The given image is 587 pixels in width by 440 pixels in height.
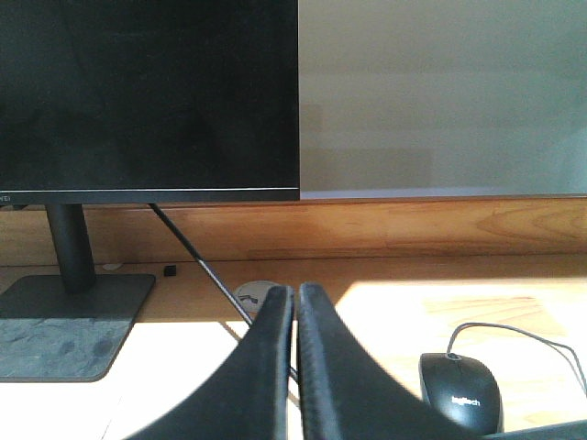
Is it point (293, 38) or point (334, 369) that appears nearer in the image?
point (334, 369)

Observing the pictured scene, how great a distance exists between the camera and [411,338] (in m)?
0.477

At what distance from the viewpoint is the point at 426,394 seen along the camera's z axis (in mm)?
377

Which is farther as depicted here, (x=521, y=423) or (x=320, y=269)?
(x=320, y=269)

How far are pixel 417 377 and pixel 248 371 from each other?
39.8cm

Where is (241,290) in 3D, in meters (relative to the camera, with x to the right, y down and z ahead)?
(-0.066, 0.105, 0.561)

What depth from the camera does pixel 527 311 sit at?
1.700 feet

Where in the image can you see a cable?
(197, 260)

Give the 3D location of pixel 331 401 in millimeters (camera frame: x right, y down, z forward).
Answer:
(5, 27, 64)

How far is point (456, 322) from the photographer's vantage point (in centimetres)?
50.2

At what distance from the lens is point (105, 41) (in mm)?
365

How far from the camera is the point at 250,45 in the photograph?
36.7cm

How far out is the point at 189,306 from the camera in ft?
1.734

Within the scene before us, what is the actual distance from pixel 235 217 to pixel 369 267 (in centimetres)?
19.2

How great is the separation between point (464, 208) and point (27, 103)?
1.698 feet

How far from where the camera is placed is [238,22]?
1.187ft

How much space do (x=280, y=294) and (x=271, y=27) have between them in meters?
0.302

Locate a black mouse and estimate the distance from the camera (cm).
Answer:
(461,392), 36.3 cm
